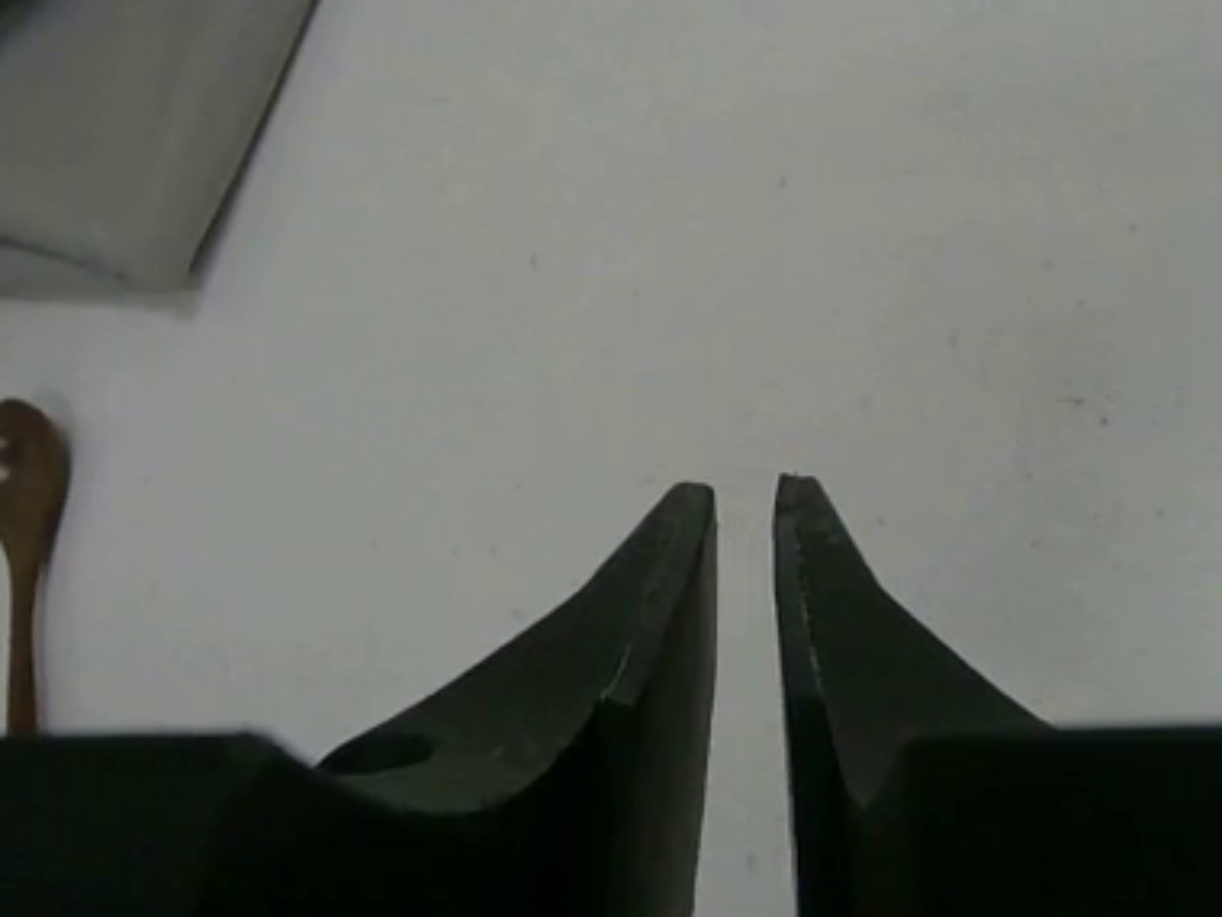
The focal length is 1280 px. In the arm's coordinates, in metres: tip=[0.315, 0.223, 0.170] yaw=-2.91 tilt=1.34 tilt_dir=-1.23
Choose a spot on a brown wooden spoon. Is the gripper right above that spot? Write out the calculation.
Brown wooden spoon: at (24, 445)
Going straight down, the gripper lands at: (1057, 689)
Gap right in the image ~ -0.343 m
Gap up in the image ~ 0.108 m
Image right, in the arm's axes = (cos(yaw), sin(yaw)) = (cos(-2.91), sin(-2.91)) = (-0.973, -0.230)
Image up, in the arm's axes = (-sin(yaw), cos(yaw)) = (0.230, -0.973)
Move = gap right * image right + gap up * image up = -0.343 * (-0.973, -0.230) + 0.108 * (0.230, -0.973) = (0.359, -0.026) m
New position = tip + move = (0.315, 0.223) + (0.359, -0.026) = (0.674, 0.197) m
Distance to move = sqrt(0.359**2 + (-0.026)**2) = 0.360 m
Lined up (within 0.02 m)? 0.360 >= 0.02, so no
